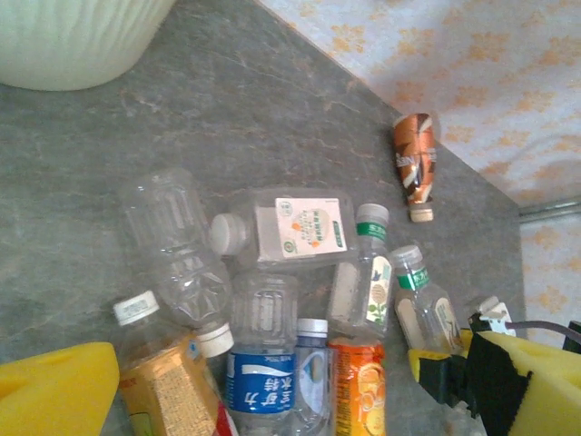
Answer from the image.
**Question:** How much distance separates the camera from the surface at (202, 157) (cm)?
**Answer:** about 37.6 cm

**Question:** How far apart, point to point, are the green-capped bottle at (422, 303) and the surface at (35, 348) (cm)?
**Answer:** about 42.3 cm

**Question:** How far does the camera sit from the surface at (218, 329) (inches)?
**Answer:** about 11.8 in

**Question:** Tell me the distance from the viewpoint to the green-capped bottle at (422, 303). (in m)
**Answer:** about 0.472 m

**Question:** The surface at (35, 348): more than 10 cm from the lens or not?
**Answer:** yes

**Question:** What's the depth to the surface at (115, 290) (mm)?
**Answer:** about 303 mm

